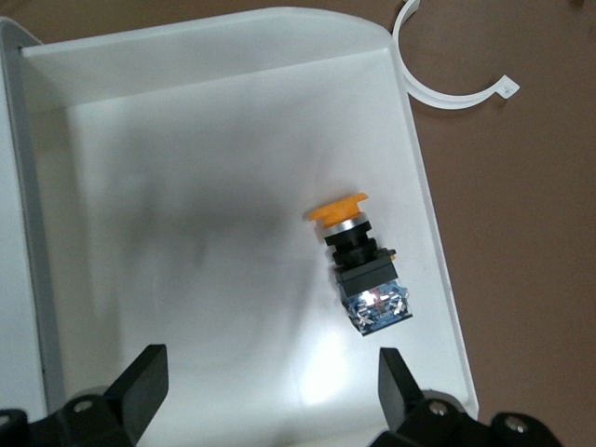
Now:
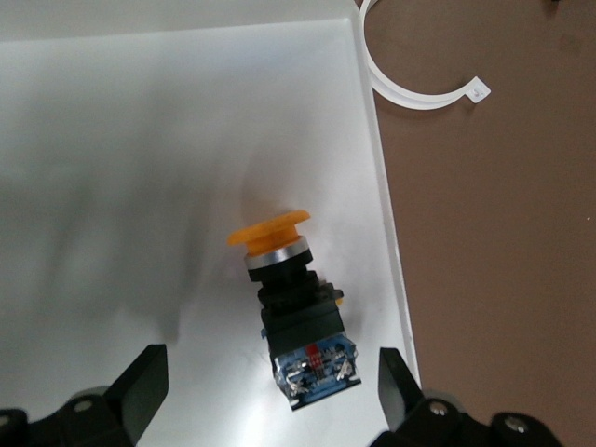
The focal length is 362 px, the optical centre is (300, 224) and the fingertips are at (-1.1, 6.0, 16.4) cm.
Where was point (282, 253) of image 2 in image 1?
[349, 224]
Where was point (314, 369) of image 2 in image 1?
[377, 306]
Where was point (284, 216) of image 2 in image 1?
[349, 197]
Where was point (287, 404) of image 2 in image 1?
[358, 331]
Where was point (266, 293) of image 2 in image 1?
[338, 253]
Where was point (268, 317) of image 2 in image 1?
[341, 270]
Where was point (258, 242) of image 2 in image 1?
[330, 216]
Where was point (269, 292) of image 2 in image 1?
[340, 253]
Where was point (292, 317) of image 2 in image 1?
[359, 269]
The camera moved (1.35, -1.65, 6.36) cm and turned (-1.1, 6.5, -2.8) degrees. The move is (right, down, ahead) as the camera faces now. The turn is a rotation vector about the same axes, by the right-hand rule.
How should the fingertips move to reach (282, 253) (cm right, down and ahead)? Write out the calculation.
Match in image 1: (349, 224)
Lens distortion: small
Corrected for the turn = (349, 224) rotated by (1.1, -6.5, 2.8) degrees = (308, 218)
Shift in y = 218 - 253 = -35 px
Pixels from centre = 218 - 224 = -6 px
Depth = (focal length × move down - pixels from centre × move ahead) / shift = (362 × (-1.65) - (-6) × 6.36) / (-35) = (-597.3 - (-38.16)) / (-35) = -559.14 / (-35) = 16.0 cm
Right of the camera = (x - centre x) × depth / focal length = (282 - 300) × 16.0 / 362 = -0.8 cm
Down from the camera = (y - centre y) × depth / focal length = (253 - 224) × 16.0 / 362 = 1.3 cm
Offset = (right, down, depth) - fingertips = (-0.8, 1.3, 16.0) - (-1.1, 6.0, 16.4) = (0.3, -4.7, -0.4) cm
Between the fingers? no
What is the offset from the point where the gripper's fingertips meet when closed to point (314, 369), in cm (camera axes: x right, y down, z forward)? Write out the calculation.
Match in image 1: (377, 306)
Lens distortion: small
Corrected for the turn = (377, 306) rotated by (1.1, -6.5, 2.8) degrees = (331, 300)
Shift in y = 300 - 369 = -69 px
Pixels from centre = 300 - 224 = 76 px
Depth = (focal length × move down - pixels from centre × move ahead) / shift = (362 × (-1.65) - 76 × 6.36) / (-69) = (-597.3 - 483.36) / (-69) = -1080.66 / (-69) = 15.7 cm
Right of the camera = (x - centre x) × depth / focal length = (314 - 300) × 15.7 / 362 = 0.6 cm
Down from the camera = (y - centre y) × depth / focal length = (369 - 224) × 15.7 / 362 = 6.3 cm
Offset = (right, down, depth) - fingertips = (0.6, 6.3, 15.7) - (-1.1, 6.0, 16.4) = (1.7, 0.3, -0.7) cm
Between the fingers? yes
